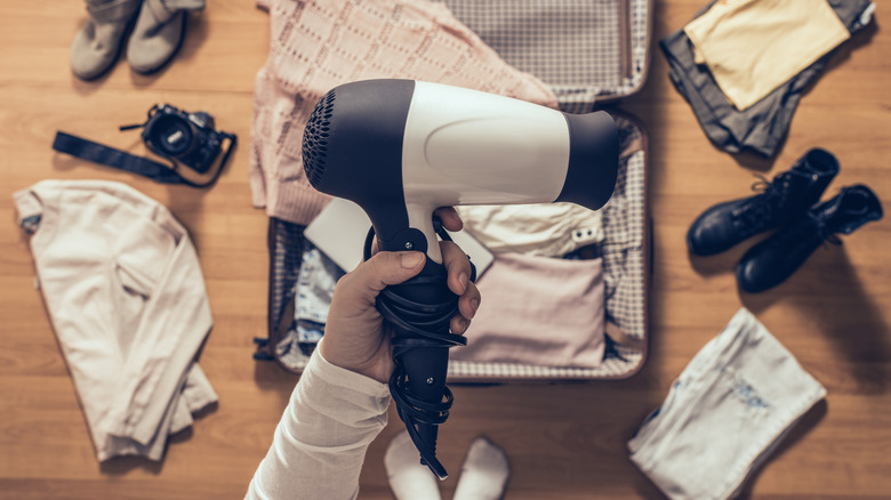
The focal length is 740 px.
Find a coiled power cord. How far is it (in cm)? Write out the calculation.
Pixel: (422, 353)
Opposite edges: (435, 220), (440, 478)
Size in the image = sqrt((440 - 435)^2 + (478 - 220)^2) = 258 px
True size ≈ 18.1 cm
Depth = focal length * true size / size in the image = 740 * 18.1 / 258 = 51.9 cm
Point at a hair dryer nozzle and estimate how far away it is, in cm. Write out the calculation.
Pixel: (591, 159)
Opposite edges: (586, 207), (596, 112)
Size in the image = sqrt((596 - 586)^2 + (207 - 112)^2) = 96 px
True size ≈ 6.4 cm
Depth = focal length * true size / size in the image = 740 * 6.4 / 96 = 49.3 cm
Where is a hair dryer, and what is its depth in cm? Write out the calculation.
Pixel: (433, 172)
Opposite edges: (423, 460), (474, 90)
Size in the image = sqrt((474 - 423)^2 + (460 - 90)^2) = 373 px
True size ≈ 24.8 cm
Depth = focal length * true size / size in the image = 740 * 24.8 / 373 = 49.2 cm
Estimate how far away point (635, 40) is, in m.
0.768
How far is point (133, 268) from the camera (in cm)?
76.9
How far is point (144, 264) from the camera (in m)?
0.774
